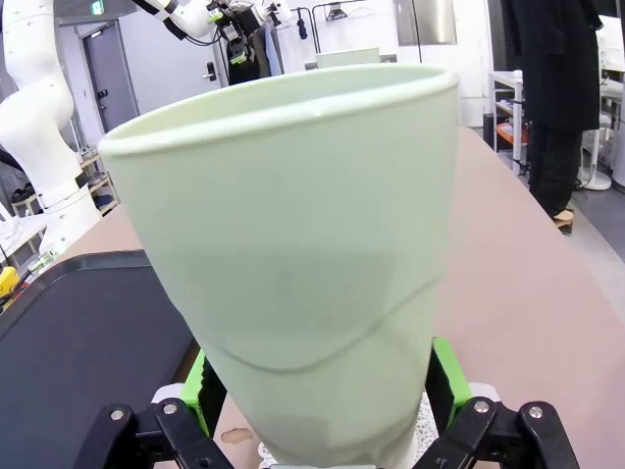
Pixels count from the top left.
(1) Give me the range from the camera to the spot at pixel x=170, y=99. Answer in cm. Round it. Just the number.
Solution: 384
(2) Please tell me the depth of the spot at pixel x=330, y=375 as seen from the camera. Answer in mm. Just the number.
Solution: 75
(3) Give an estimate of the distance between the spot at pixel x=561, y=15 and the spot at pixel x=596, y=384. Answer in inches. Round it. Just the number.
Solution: 71
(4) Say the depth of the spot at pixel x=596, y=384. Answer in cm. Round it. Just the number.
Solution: 15
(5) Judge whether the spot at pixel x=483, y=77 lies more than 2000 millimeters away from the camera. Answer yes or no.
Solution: Yes.
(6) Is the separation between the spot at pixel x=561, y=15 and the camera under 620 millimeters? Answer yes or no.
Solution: No.
